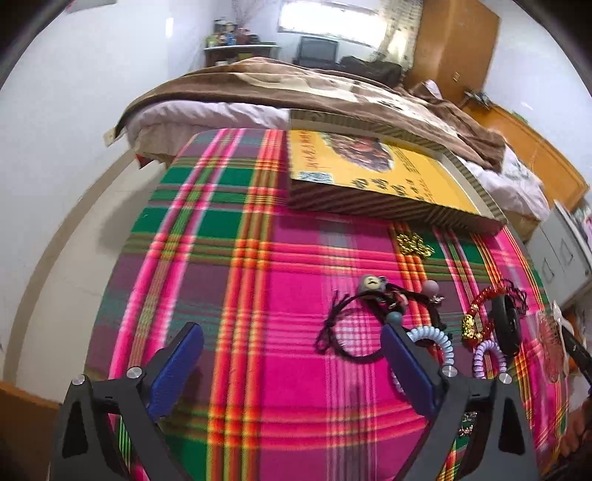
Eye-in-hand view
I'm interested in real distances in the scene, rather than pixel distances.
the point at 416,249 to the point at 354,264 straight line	7 cm.
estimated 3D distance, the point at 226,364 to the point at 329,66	276 cm.
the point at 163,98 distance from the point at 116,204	72 cm.
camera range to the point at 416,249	20 cm.
